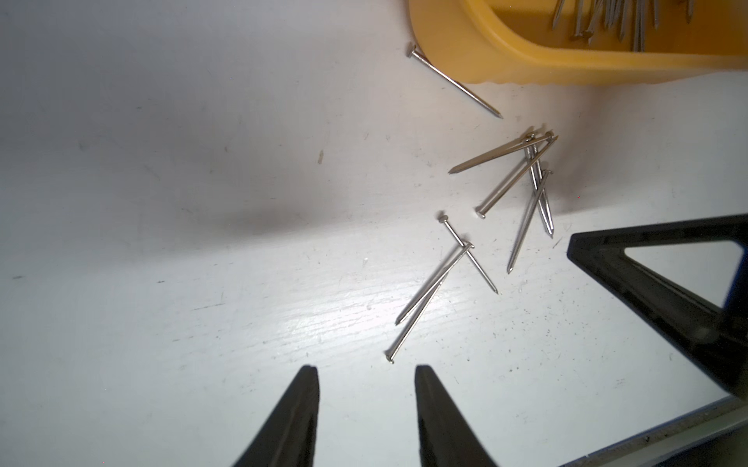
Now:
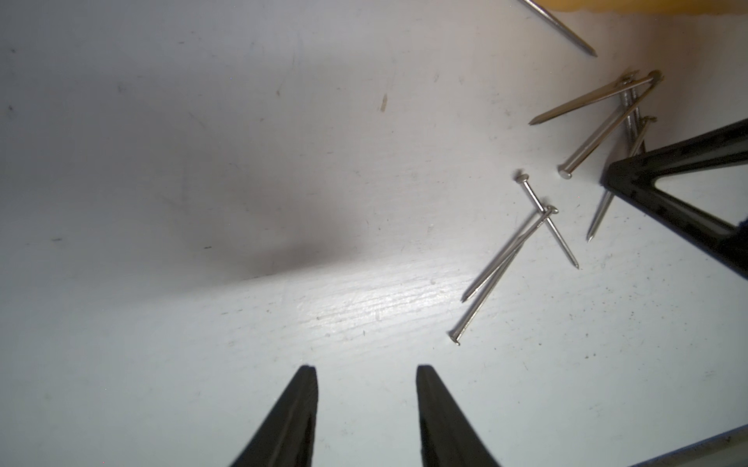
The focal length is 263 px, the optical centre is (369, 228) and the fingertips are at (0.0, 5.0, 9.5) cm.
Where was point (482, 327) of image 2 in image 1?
[415, 346]
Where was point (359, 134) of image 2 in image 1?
[299, 183]
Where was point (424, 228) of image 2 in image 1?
[359, 261]
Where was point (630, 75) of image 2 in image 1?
[531, 134]
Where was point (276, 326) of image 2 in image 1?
[224, 350]
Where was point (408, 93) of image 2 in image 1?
[341, 149]
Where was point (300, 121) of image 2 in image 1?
[246, 172]
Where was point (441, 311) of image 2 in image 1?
[377, 333]
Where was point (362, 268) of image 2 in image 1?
[305, 297]
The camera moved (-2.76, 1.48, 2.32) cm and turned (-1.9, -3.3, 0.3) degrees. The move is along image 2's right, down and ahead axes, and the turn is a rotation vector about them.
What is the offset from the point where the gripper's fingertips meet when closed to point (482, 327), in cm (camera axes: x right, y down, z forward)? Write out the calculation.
Same point in image 1: (415, 346)
Lens distortion: small
Without the rotation = (415, 346) rotated by (1.9, 3.3, -0.3) degrees = (431, 337)
Parallax in x = 431 − 482 = -51 px
Pixels from centre = 431 − 369 = 62 px
Depth = (focal length × move right − pixels from centre × move ahead) / parallax = (263 × (-2.76) − 62 × 2.32) / (-51) = (-725.88 − 143.84) / (-51) = -869.72 / (-51) = 17.1 cm
Right of the camera ≈ 7.3 cm
Down from the camera ≈ 6.0 cm
Offset = (right, down, depth) − fingertips = (7.3, 6.0, 17.1) − (0.0, 5.0, 9.5) = (7.3, 1.0, 7.6) cm
If I closed now, would that point be between the fingertips? no
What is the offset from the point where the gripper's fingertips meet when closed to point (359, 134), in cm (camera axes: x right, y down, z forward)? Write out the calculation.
Same point in image 1: (299, 183)
Lens distortion: small
Without the rotation = (299, 183) rotated by (1.9, 3.3, -0.3) degrees = (314, 175)
Parallax in x = 314 − 359 = -45 px
Pixels from centre = 314 − 369 = -55 px
Depth = (focal length × move right − pixels from centre × move ahead) / parallax = (263 × (-2.76) − (-55) × 2.32) / (-45) = (-725.88 − (-127.6)) / (-45) = -598.28 / (-45) = 13.3 cm
Right of the camera ≈ -0.5 cm
Down from the camera ≈ -4.4 cm
Offset = (right, down, depth) − fingertips = (-0.5, -4.4, 13.3) − (0.0, 5.0, 9.5) = (-0.5, -9.4, 3.8) cm
If I closed now, would that point be between the fingertips? no
